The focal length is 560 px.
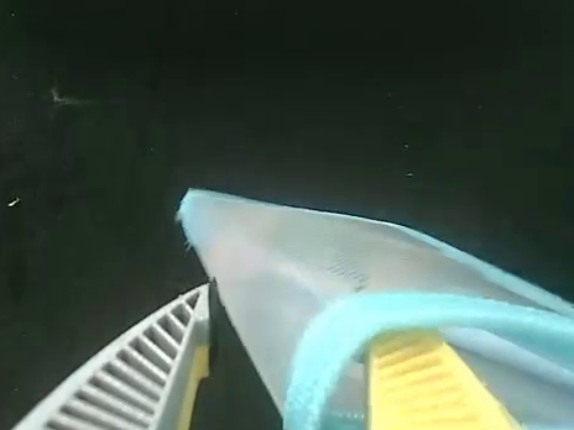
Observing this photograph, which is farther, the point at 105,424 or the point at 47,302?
the point at 47,302

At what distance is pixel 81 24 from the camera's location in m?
0.386

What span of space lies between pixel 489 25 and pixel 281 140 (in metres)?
0.182

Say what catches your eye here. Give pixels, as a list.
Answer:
- pouch (309,257)

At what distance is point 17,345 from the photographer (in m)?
0.294

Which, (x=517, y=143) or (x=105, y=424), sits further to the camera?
(x=517, y=143)

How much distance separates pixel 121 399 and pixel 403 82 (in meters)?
0.332

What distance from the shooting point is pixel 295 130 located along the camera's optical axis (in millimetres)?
363

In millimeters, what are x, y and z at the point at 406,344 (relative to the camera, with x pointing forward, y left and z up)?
(117, -25, -27)

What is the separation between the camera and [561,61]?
0.404 m

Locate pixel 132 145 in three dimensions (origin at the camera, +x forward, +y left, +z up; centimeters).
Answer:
(35.0, 9.6, 4.4)

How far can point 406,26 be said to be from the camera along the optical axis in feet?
1.335

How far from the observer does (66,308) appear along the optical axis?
30.4 cm

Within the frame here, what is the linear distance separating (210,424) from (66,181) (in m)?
0.166

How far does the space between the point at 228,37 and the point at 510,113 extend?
0.648 feet

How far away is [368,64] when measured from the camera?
39.0 centimetres

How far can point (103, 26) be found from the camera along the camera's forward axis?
0.387 m

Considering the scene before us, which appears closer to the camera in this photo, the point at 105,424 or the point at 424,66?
the point at 105,424
